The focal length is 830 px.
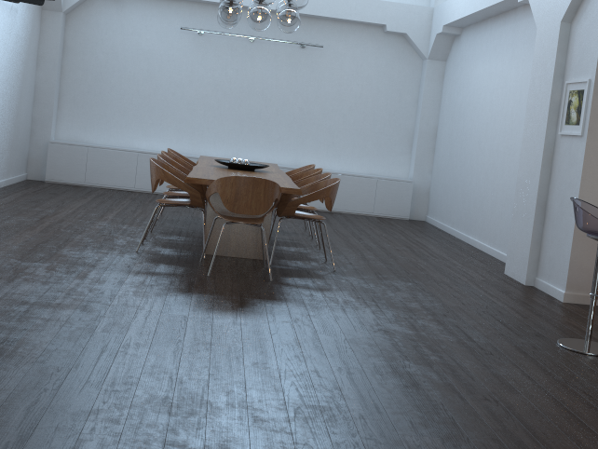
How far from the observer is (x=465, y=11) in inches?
431

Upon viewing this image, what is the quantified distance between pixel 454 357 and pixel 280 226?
18.0ft

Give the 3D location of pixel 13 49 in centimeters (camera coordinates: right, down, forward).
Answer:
(-377, -231, 1091)

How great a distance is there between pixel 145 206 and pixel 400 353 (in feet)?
21.3

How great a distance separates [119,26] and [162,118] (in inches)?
60.9

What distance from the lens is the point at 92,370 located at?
4040 mm

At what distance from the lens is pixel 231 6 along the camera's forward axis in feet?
25.7

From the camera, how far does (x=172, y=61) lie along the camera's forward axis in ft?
41.9

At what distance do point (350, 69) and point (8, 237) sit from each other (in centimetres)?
705

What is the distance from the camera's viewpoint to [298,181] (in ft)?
29.4

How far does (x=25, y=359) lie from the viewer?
409 cm

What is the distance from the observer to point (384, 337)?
532 centimetres

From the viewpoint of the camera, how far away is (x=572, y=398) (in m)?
4.46

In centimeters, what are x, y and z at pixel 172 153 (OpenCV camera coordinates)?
(-147, -83, 963)

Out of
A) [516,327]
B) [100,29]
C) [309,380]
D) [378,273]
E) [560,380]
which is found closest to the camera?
[309,380]

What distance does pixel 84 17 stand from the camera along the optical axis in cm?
1258

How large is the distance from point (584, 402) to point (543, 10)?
4943 mm

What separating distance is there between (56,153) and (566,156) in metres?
7.78

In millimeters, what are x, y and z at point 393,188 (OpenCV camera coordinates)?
(1480, -563, 12880)

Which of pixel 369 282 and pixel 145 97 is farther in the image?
pixel 145 97

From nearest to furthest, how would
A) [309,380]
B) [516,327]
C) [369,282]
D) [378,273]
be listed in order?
1. [309,380]
2. [516,327]
3. [369,282]
4. [378,273]

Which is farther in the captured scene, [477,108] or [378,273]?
[477,108]

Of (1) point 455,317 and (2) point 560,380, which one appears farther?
(1) point 455,317
